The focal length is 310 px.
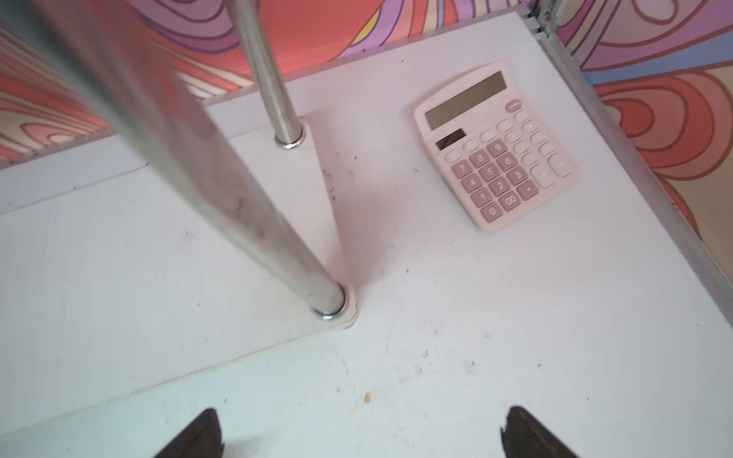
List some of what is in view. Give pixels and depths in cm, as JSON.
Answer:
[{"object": "calculator", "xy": [495, 148], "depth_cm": 34.2}]

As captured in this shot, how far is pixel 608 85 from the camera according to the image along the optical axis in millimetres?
410

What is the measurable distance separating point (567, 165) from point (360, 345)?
27.8 centimetres

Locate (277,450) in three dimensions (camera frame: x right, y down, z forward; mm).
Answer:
(-79, 182, 263)

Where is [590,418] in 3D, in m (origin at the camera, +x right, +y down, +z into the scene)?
(0.184, 0.146, 0.254)

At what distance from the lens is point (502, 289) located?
30.2 centimetres

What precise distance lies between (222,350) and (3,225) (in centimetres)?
27.4

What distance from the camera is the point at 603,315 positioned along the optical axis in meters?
0.285

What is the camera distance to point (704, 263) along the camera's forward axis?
0.329m

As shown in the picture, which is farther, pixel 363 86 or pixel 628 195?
pixel 363 86

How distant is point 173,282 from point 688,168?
1.687ft

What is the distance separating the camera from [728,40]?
284mm

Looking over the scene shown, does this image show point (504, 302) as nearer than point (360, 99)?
Yes

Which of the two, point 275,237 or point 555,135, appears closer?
point 275,237

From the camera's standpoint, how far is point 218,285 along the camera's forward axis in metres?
0.261

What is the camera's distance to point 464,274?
31.1 centimetres

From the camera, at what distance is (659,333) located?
0.902 feet

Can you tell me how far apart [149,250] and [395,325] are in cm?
23.5
